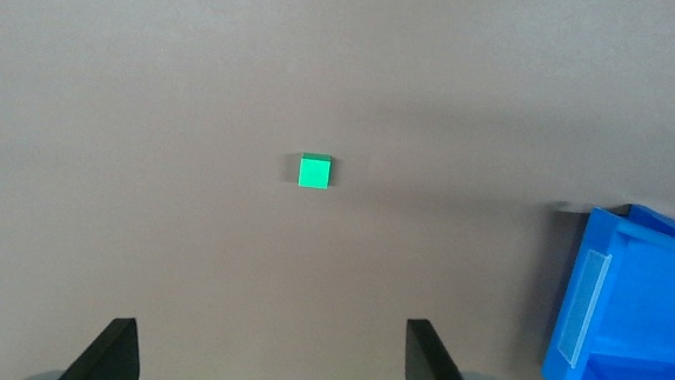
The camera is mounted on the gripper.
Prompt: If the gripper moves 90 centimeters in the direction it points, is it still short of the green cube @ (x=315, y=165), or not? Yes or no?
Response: No

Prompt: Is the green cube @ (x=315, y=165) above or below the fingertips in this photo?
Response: Above

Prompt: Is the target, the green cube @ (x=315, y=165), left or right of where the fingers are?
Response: Right

